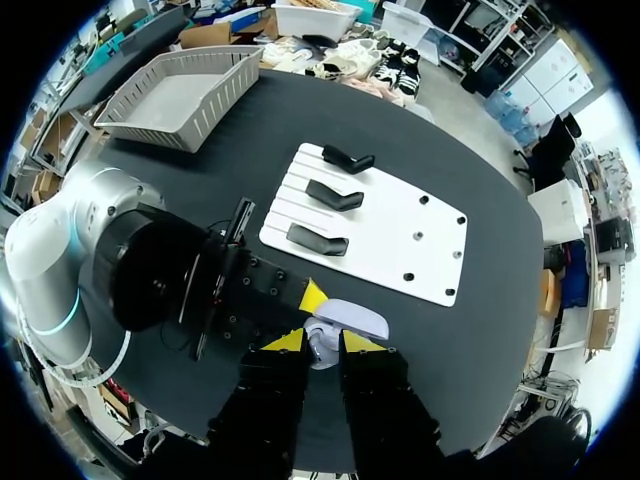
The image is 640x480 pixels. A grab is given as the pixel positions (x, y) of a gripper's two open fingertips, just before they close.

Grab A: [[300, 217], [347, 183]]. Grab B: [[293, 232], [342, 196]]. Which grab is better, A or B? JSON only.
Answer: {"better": "A", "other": "finger_hits_object"}

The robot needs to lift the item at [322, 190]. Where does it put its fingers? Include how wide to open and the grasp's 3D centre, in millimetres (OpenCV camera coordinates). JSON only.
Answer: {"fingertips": [[325, 215], [336, 187]], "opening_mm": 43, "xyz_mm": [9, -64, 263]}

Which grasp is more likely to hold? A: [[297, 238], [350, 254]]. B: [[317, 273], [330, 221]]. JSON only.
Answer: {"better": "B", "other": "finger_hits_object"}

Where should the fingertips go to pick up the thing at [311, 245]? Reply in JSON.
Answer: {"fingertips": [[309, 260], [320, 227]]}

